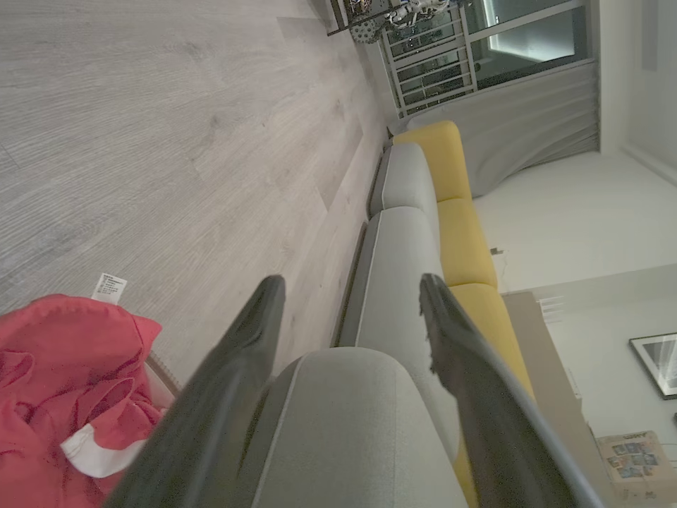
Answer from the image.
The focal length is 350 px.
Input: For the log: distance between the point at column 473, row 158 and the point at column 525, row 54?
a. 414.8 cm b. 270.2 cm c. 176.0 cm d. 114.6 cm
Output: d. 114.6 cm
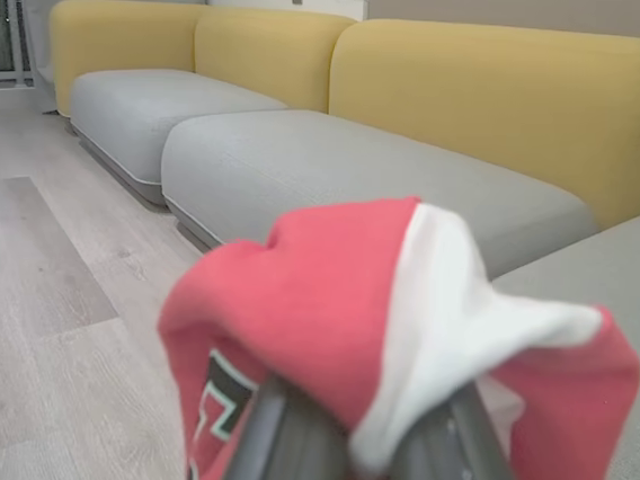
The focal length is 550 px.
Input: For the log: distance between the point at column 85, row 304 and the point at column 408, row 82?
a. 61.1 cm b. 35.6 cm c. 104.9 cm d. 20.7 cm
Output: c. 104.9 cm
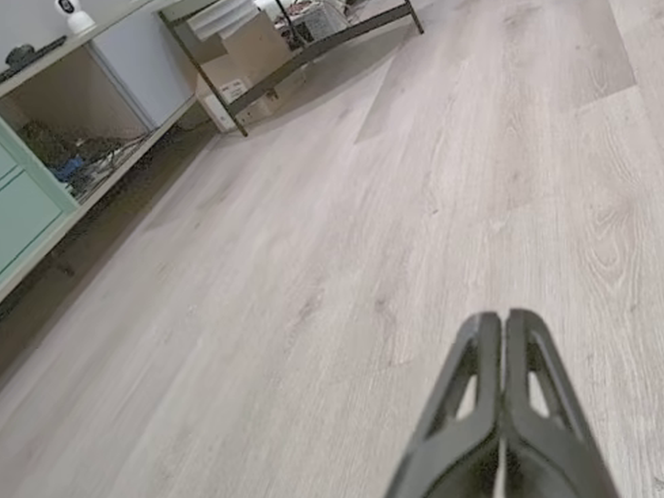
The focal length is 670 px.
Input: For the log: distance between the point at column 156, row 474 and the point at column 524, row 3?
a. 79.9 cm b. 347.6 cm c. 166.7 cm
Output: c. 166.7 cm
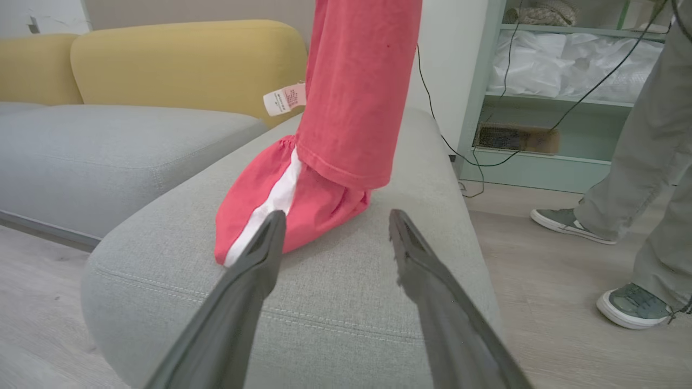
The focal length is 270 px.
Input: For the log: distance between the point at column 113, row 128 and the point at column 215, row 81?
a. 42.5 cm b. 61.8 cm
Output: a. 42.5 cm
